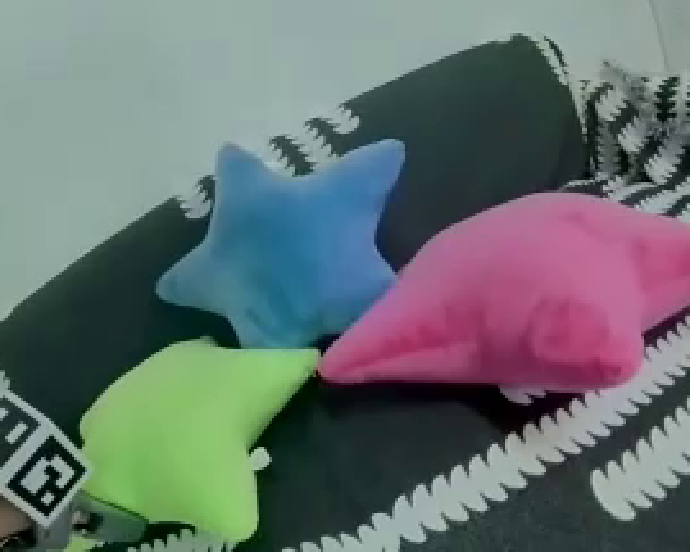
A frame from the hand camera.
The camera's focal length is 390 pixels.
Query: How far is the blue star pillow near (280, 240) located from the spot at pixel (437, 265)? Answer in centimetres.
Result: 19.6 cm
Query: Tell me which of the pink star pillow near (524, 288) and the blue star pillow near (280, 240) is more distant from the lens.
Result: the blue star pillow
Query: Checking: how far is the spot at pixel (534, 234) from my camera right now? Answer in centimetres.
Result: 32.1 cm
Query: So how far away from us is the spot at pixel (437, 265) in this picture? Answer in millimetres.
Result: 370 mm
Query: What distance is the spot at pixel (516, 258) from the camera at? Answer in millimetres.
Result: 310 mm
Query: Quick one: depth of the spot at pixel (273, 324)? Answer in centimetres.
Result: 46.8 cm
